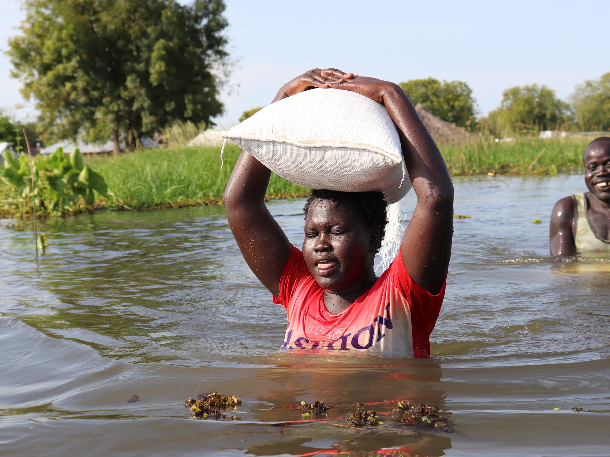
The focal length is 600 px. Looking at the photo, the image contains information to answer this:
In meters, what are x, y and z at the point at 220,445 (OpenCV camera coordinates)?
(-0.22, 0.58, 1.59)

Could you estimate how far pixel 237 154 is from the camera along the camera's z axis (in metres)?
12.5

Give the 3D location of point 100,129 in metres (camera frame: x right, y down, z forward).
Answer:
(-11.20, -5.46, 32.86)

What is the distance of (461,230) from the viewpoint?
7.16m

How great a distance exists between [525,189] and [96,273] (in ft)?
27.9

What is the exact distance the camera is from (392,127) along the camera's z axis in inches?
80.5

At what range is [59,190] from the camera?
31.2 feet

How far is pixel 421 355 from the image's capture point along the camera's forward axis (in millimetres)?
2358

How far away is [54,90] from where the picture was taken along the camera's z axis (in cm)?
3212

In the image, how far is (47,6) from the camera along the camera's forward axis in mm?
32206

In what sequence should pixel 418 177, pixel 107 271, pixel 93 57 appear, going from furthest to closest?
1. pixel 93 57
2. pixel 107 271
3. pixel 418 177

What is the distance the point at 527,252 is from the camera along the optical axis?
19.0 ft

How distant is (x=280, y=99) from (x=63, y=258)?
428cm

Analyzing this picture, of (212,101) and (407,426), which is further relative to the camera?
(212,101)

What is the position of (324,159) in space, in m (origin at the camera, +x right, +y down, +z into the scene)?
(0.07, -0.24, 2.11)

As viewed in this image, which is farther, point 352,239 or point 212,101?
point 212,101

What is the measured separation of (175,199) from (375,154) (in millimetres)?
9742

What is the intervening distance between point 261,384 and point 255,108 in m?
55.1

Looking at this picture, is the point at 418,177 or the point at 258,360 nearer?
the point at 418,177

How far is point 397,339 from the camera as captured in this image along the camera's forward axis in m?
2.27

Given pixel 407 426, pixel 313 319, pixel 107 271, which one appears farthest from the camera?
pixel 107 271

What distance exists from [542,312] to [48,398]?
2971mm

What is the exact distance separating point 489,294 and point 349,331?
2.43 metres
